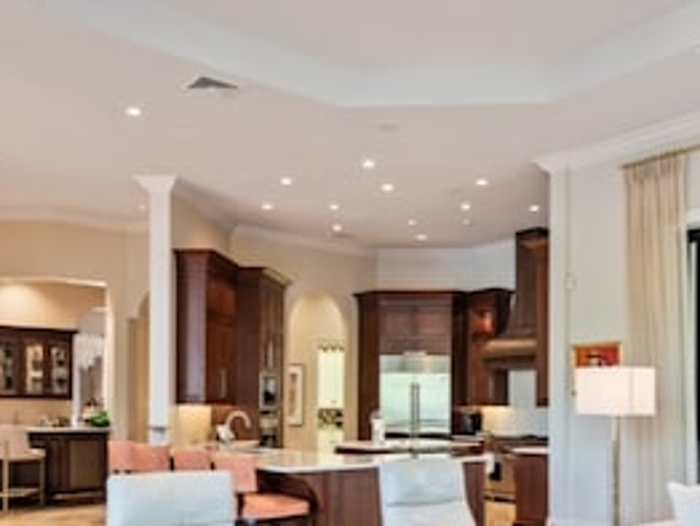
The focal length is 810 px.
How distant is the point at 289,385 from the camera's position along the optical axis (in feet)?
36.3

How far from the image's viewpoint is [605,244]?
6927 millimetres

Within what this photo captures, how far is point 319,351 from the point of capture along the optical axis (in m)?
11.6

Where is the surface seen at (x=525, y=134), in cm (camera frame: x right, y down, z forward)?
(145, -100, 673)

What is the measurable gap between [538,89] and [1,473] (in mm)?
7909

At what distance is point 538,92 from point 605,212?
153cm

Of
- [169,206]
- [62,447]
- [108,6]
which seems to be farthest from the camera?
[62,447]

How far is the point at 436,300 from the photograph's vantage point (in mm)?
11492

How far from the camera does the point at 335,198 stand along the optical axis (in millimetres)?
9095

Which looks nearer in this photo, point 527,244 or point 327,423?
point 527,244

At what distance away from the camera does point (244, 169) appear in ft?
26.3

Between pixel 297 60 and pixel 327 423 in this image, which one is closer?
pixel 297 60

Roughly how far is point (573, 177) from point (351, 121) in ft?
7.05

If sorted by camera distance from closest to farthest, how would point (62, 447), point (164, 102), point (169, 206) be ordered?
point (164, 102) < point (169, 206) < point (62, 447)

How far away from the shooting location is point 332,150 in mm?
7306

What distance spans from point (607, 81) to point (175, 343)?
487 cm

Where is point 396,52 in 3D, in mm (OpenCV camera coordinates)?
(353, -1397, 5858)

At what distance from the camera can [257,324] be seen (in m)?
9.51

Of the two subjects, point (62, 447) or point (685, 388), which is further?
point (62, 447)

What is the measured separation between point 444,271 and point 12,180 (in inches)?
227

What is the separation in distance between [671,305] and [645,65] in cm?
196

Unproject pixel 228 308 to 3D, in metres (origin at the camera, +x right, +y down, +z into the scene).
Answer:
(-1.30, 0.55, 9.09)

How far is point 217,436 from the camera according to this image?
8.68 meters
